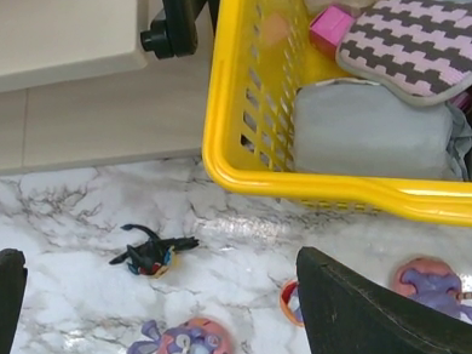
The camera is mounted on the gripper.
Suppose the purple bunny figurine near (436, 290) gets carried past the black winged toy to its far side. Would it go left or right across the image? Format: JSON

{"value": "left"}

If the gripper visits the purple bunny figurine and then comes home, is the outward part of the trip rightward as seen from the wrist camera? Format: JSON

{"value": "yes"}

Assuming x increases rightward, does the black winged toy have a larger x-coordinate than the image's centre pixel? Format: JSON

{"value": "no"}

